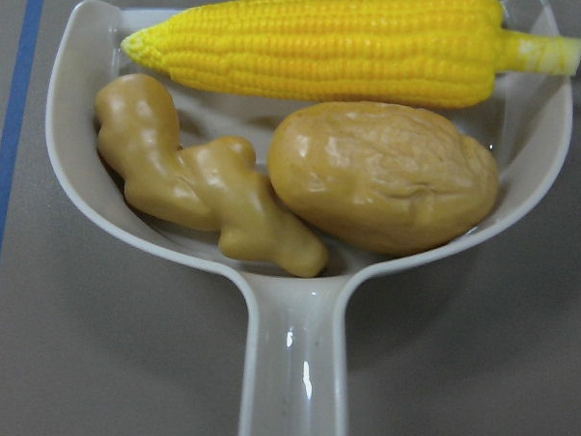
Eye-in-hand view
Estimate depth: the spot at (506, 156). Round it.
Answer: About 22 cm.
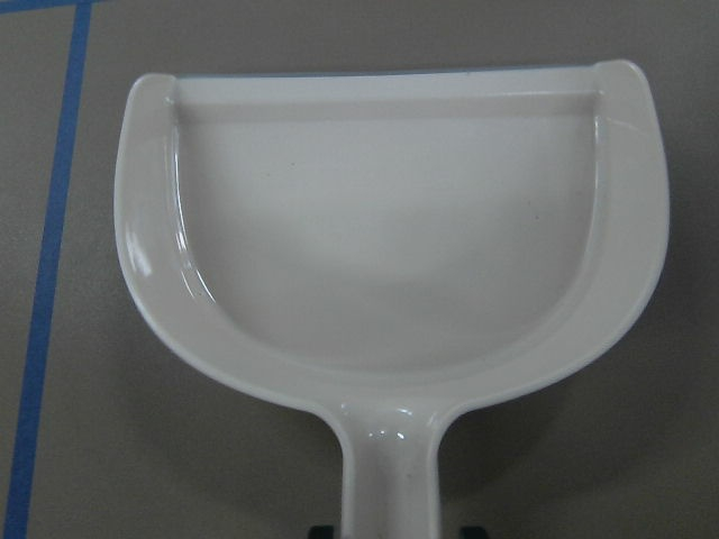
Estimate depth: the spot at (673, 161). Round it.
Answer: About 26 cm.
